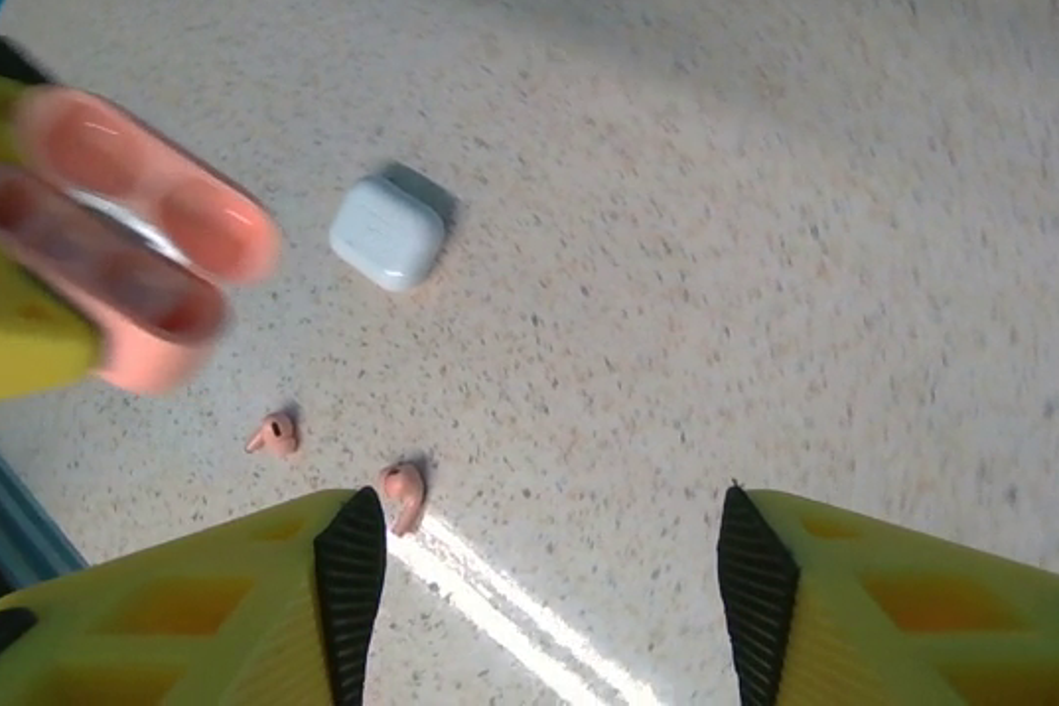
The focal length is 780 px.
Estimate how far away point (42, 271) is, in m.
0.157
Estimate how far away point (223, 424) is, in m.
0.412
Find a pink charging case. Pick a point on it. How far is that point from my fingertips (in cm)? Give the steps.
Where the fingertips would meet: pixel (548, 527), depth ≈ 9.3 cm
Pink charging case: pixel (160, 310), depth ≈ 16.9 cm
Forward = object depth − fingertip depth = 16.9 − 9.3 = 7.6 cm
Right of the fingertips ≈ -8.4 cm
Down from the fingertips ≈ -1.9 cm
Straight-line distance = √(forward² + right² + down²) = √(7.6² + (-8.4)² + (-1.9)²) = 11.5 cm
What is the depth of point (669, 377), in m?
0.316
